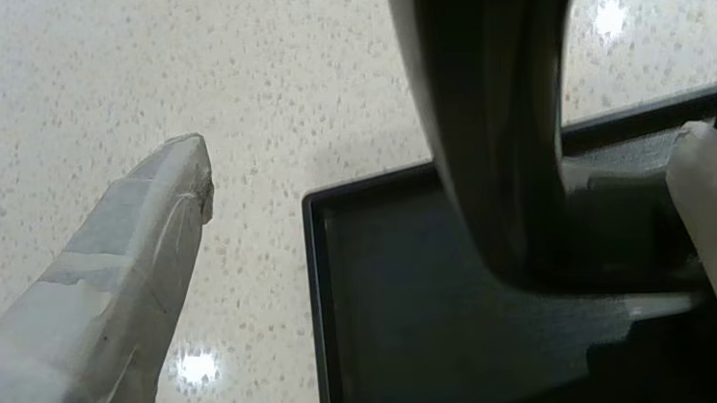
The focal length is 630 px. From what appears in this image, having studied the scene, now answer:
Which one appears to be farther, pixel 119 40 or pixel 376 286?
pixel 119 40

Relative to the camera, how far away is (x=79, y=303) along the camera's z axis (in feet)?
0.30

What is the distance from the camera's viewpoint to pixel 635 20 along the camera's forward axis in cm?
29.2

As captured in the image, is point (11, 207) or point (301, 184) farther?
point (11, 207)

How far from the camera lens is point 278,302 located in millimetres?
295

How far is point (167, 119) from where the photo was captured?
1.198 ft

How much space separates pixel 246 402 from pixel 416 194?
0.12 metres

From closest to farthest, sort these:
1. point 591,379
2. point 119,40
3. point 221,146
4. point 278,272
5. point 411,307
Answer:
point 591,379 → point 411,307 → point 278,272 → point 221,146 → point 119,40

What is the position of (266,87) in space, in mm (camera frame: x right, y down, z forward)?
(-52, -63, 349)

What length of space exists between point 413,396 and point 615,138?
0.448 ft

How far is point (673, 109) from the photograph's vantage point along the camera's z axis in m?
0.26

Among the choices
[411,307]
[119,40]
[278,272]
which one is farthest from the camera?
[119,40]

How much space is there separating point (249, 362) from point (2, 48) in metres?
0.32

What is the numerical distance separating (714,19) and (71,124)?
1.183 ft

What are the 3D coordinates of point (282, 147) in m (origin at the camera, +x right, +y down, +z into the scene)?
(-0.040, -0.028, 0.328)

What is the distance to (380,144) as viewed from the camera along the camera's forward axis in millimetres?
309

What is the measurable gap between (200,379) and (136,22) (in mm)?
240

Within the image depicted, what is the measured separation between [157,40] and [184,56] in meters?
0.03

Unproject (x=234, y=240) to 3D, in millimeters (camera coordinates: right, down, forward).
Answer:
(-62, 20, 316)

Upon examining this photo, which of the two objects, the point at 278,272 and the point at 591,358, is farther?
the point at 278,272

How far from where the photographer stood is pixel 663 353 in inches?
8.83

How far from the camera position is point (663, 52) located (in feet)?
0.92

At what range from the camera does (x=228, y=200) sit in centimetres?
32.7
